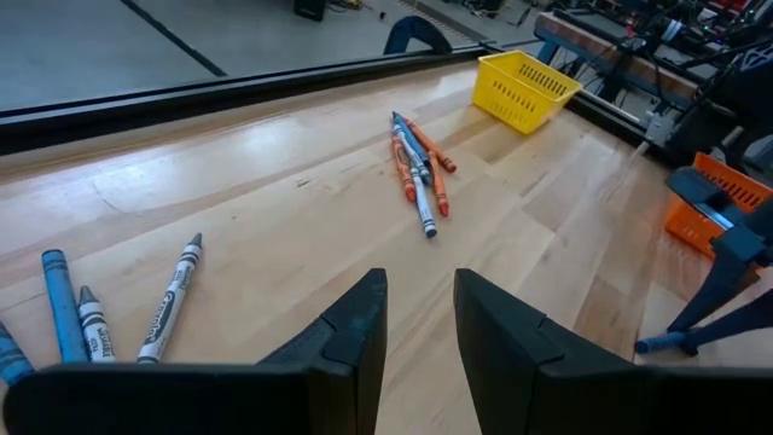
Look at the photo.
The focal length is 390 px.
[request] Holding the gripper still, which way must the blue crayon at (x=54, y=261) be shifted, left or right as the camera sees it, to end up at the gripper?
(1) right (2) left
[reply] (1)
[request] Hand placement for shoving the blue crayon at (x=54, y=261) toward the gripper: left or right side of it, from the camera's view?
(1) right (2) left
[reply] (2)
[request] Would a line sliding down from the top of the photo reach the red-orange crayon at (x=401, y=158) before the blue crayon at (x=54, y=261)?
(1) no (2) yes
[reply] (2)
